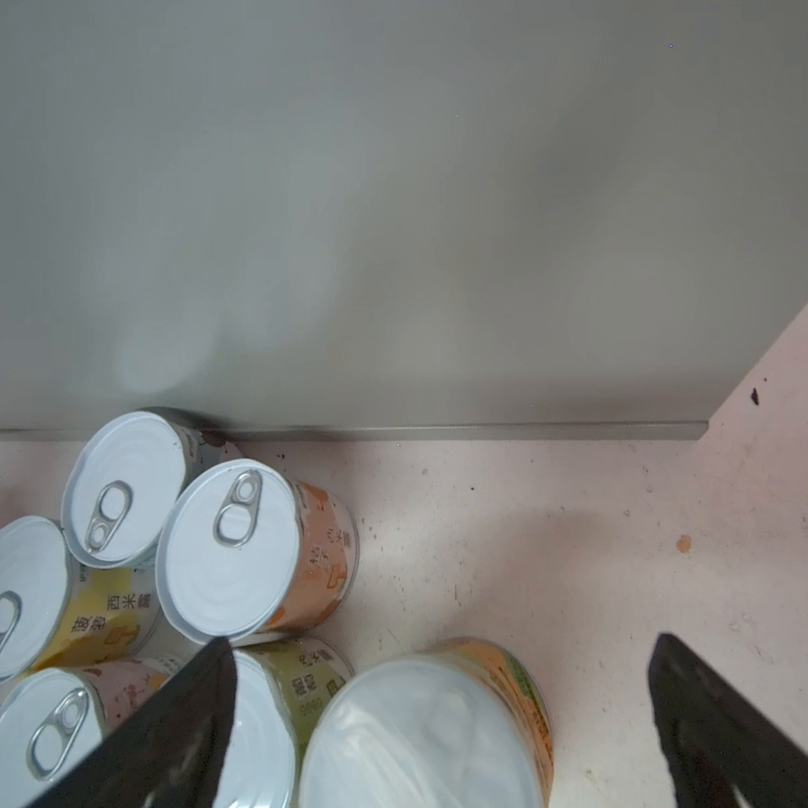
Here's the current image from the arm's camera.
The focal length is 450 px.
(1) How far does the arm still need to advance before the fingertips are even with the capped can at x=423, y=741?
Solution: 17 millimetres
(2) Relative to the gripper's current aim, how far over and up or down is the capped can at x=423, y=741?
Solution: left by 2 millimetres, down by 60 millimetres
